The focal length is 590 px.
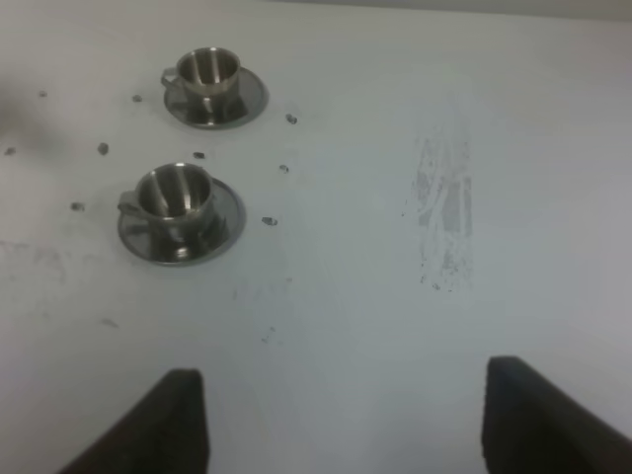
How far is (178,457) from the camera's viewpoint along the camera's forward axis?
0.100 meters

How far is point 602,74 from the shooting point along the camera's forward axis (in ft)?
1.978

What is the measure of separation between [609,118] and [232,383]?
422 millimetres

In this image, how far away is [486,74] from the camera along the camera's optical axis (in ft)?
1.990

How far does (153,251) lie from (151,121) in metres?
0.169

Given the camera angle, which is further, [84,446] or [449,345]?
[449,345]

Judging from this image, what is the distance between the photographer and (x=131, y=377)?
0.392 m

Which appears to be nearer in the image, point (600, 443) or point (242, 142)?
point (600, 443)

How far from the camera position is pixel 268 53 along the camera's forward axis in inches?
25.08

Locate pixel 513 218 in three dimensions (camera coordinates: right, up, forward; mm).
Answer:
(160, 18, 479)

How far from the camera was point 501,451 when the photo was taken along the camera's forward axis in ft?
0.358

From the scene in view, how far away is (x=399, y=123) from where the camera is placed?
558mm

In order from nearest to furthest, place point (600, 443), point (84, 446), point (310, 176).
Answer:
1. point (600, 443)
2. point (84, 446)
3. point (310, 176)

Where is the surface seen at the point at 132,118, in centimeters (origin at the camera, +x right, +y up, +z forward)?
(-17.2, 11.6, 56.7)

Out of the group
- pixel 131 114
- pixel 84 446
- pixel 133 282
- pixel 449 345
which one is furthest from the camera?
pixel 131 114

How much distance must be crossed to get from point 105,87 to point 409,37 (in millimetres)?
325

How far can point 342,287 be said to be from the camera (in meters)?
0.437

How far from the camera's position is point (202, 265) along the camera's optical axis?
45.2 centimetres

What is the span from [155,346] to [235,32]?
0.398 metres

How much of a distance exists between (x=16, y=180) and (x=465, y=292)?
1.258 feet

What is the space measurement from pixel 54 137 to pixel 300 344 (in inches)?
12.42

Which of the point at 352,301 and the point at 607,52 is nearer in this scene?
the point at 352,301

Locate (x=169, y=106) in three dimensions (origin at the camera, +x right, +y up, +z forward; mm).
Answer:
(-138, 129, 569)
